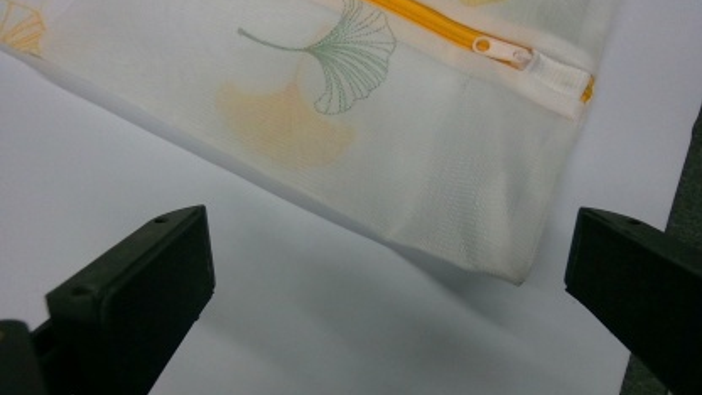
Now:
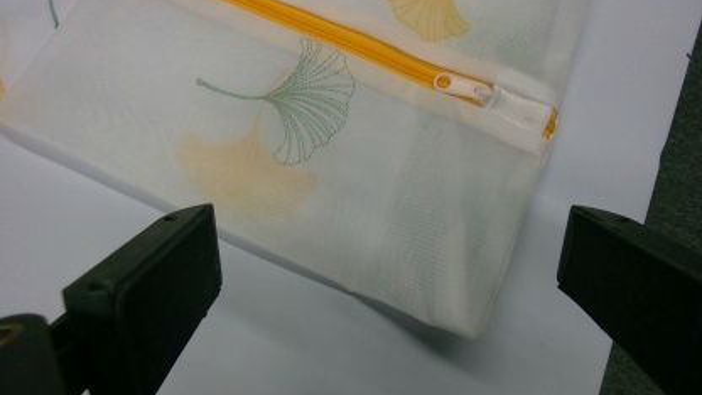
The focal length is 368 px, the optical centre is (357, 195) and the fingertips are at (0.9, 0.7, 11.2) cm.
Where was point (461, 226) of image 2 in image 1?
[501, 180]
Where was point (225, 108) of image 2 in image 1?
[266, 58]
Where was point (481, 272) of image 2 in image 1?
[521, 223]
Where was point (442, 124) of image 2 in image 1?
[481, 84]
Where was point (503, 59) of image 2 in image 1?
[543, 25]
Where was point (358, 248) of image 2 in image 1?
[397, 198]
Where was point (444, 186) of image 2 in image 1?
[483, 143]
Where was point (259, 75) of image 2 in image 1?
[300, 28]
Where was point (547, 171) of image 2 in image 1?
[584, 132]
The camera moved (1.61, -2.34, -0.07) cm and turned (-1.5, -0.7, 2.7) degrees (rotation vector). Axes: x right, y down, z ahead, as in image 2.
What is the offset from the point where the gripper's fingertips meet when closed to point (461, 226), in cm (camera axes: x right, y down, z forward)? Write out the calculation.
Same point in image 1: (501, 180)
Lens distortion: small
Without the rotation = (501, 180) rotated by (1.5, 0.7, -2.7) degrees = (505, 163)
Shift in y = 163 - 226 = -63 px
Pixels from centre = 163 - 195 = -32 px
Depth = (focal length · move down - pixels from centre · move ahead) / shift = (368 · (-2.34) - (-32) · (-0.07)) / (-63) = (-861.12 - 2.24) / (-63) = -863.36 / (-63) = 13.7 cm
Right of the camera = (x - centre x) · depth / focal length = (461 - 357) · 13.7 / 368 = 3.9 cm
Down from the camera = (y - centre y) · depth / focal length = (226 - 195) · 13.7 / 368 = 1.2 cm
Offset = (right, down, depth) - fingertips = (3.9, 1.2, 13.7) - (0.9, 0.7, 11.2) = (3.0, 0.5, 2.5) cm
Between the fingers? no
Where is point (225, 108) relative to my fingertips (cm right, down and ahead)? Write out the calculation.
Same point in image 1: (266, 58)
Lens distortion: small
Without the rotation = (266, 58) rotated by (1.5, 0.7, -2.7) degrees = (263, 52)
Shift in y = 52 - 108 = -56 px
Pixels from centre = 52 - 195 = -143 px
Depth = (focal length · move down - pixels from centre · move ahead) / shift = (368 · (-2.34) - (-143) · (-0.07)) / (-56) = (-861.12 - 10.01) / (-56) = -871.13 / (-56) = 15.6 cm
Right of the camera = (x - centre x) · depth / focal length = (225 - 357) · 15.6 / 368 = -5.6 cm
Down from the camera = (y - centre y) · depth / focal length = (108 - 195) · 15.6 / 368 = -3.7 cm
Offset = (right, down, depth) - fingertips = (-5.6, -3.7, 15.6) - (0.9, 0.7, 11.2) = (-6.5, -4.4, 4.4) cm
Between the fingers? no
